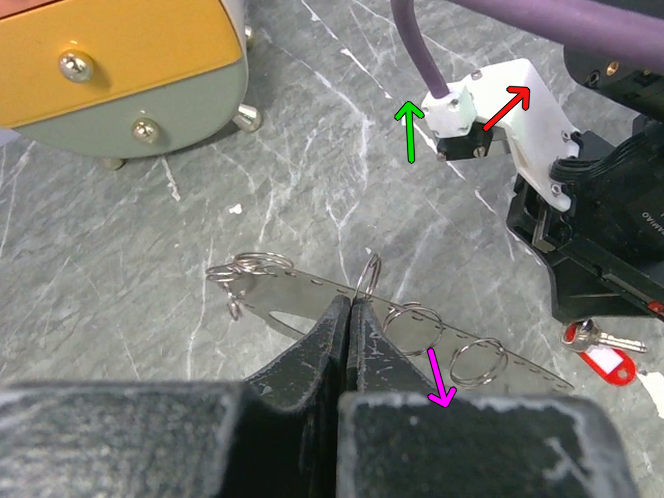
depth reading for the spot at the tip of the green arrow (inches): 16.6
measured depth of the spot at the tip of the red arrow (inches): 7.7
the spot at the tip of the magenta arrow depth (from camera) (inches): 1.3
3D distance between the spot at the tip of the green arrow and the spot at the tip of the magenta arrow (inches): 16.6
